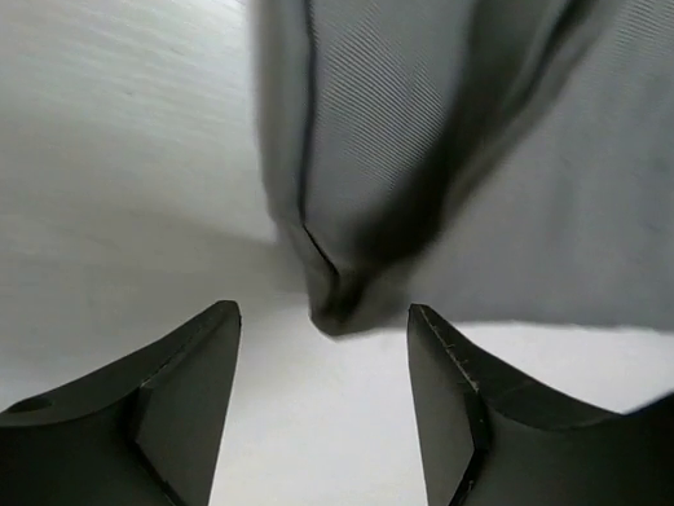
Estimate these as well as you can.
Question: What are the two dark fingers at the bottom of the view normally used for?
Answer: Gripping and picking things up

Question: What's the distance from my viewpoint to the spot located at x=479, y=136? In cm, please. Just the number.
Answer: 17.6

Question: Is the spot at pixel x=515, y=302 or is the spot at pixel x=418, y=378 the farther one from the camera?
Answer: spot at pixel x=515, y=302

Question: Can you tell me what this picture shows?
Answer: Two dark gripper fingers are open near the corner of a folded grey piece of fabric lying on a pale surface.

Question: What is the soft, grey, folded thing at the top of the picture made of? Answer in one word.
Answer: Fabric

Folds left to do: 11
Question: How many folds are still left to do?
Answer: There are 11 folds left to do.

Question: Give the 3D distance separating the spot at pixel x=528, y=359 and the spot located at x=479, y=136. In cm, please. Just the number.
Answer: 15.9

